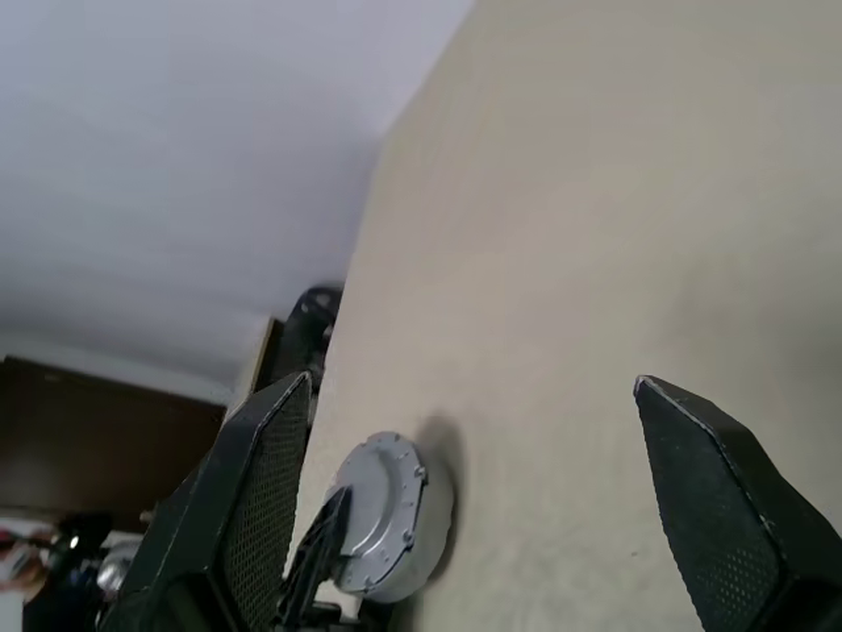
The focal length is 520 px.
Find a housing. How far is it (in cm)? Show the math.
Position in the image: (392, 512)
Edges: (350, 592), (420, 452)
Size in pixels = √((420 − 350)² + (592 − 452)²) = 157 px
Real size ≈ 8.3 cm
Depth = focal length × real size ÷ size in pixels = 520 × 8.3 ÷ 157 = 27.5 cm
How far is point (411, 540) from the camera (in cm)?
26.4
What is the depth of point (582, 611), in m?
0.185
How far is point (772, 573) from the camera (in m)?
0.062
